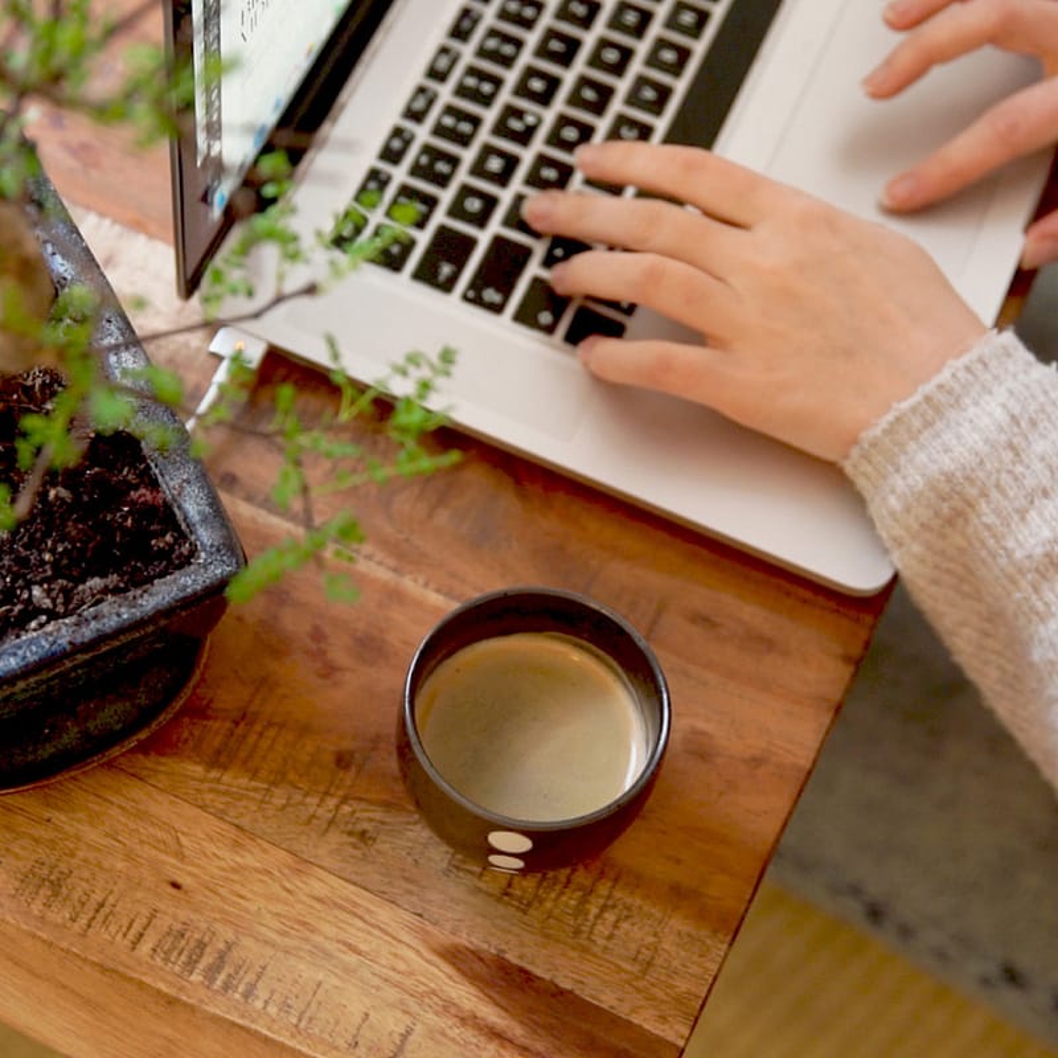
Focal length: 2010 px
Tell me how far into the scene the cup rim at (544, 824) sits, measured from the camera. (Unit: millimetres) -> 626 mm
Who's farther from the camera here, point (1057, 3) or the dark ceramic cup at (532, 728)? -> point (1057, 3)
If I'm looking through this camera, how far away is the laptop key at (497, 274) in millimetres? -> 776 mm
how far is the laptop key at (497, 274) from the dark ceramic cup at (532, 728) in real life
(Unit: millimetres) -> 189 mm
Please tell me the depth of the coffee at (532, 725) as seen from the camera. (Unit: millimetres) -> 686 mm
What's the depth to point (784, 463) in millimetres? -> 758 mm
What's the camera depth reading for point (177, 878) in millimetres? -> 691 mm
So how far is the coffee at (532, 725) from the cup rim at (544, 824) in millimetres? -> 66 mm
